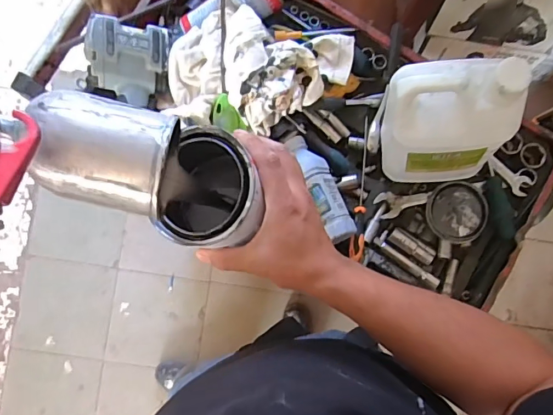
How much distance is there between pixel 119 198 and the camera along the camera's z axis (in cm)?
33.1

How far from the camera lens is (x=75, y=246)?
1.524 m

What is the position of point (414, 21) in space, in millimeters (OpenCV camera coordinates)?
(338, -436, 1127)

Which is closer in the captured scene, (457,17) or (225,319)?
(457,17)

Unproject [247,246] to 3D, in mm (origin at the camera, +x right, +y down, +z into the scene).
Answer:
(-25, 39, 413)

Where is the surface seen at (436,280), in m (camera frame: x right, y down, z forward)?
(0.256, 0.118, 0.674)

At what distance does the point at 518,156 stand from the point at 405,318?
459 mm

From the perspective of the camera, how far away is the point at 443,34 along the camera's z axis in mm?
1291

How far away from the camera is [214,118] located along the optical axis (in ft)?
2.316

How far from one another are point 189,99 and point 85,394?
3.783 ft

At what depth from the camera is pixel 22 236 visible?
1527 millimetres

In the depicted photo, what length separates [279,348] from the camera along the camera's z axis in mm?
435

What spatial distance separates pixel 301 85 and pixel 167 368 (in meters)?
1.059

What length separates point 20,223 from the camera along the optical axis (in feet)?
5.019

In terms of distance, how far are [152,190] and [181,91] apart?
0.409 meters

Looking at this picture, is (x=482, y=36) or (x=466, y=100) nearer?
(x=466, y=100)

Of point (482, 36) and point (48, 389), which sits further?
point (48, 389)

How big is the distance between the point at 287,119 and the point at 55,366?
1210 millimetres

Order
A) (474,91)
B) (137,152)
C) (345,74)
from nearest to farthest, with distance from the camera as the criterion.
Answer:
1. (137,152)
2. (474,91)
3. (345,74)

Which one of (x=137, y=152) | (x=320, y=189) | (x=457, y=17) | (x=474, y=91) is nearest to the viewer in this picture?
(x=137, y=152)

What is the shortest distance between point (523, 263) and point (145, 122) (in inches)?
60.25

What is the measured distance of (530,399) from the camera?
33.2 cm

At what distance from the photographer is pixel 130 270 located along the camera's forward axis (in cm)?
149.8
